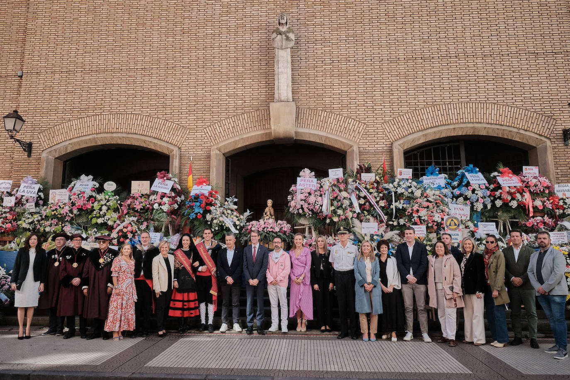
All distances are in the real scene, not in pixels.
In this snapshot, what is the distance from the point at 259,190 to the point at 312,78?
5.53 m

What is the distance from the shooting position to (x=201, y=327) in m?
7.12

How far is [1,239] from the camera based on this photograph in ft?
33.7

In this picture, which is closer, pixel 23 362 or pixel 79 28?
pixel 23 362

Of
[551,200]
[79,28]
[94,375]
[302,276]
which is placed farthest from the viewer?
[79,28]

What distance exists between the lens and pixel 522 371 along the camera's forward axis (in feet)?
15.9

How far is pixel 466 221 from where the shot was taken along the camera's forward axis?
8.73m

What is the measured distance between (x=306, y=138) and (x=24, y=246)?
679cm

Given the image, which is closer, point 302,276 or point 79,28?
point 302,276

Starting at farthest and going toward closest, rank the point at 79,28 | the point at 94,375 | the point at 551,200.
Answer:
the point at 79,28, the point at 551,200, the point at 94,375

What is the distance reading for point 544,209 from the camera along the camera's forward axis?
902cm

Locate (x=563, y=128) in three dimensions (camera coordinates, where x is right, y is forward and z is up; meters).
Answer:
(7.16, 9.96, 1.58)

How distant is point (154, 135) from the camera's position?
10641 mm

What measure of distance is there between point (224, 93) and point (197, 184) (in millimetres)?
2767

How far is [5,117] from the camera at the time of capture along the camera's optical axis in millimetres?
9758

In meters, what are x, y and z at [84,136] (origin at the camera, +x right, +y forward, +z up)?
(-5.62, 10.84, 1.50)

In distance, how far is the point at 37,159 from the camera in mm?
10812

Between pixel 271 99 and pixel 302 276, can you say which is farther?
pixel 271 99

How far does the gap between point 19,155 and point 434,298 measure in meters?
11.3

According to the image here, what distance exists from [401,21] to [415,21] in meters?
0.37

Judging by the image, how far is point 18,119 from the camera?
32.4 ft

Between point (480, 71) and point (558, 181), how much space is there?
3.44 meters

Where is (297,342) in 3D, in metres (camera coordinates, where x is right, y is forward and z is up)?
(0.20, 6.19, -2.44)
